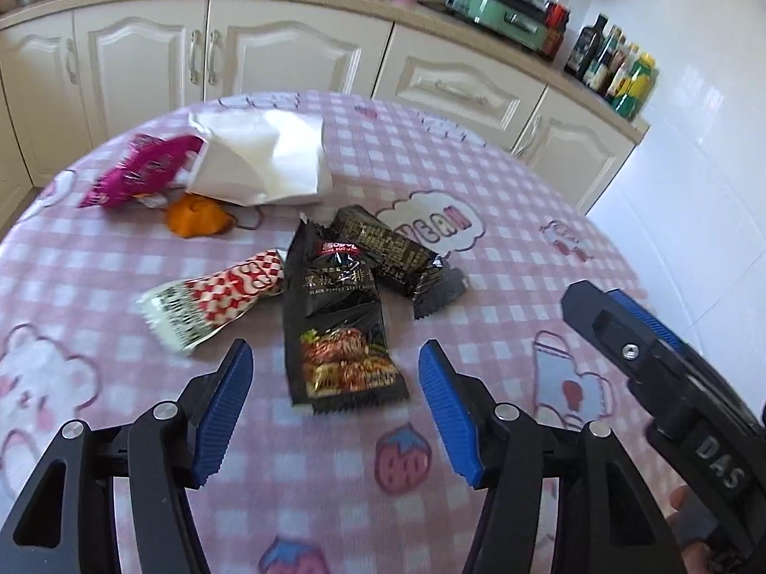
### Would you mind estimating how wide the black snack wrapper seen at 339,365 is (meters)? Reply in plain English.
The black snack wrapper seen at 339,365 is approximately 0.047 meters in width.

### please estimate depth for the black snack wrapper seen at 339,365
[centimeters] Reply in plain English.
In this image, the depth of the black snack wrapper seen at 339,365 is roughly 13.9 centimeters.

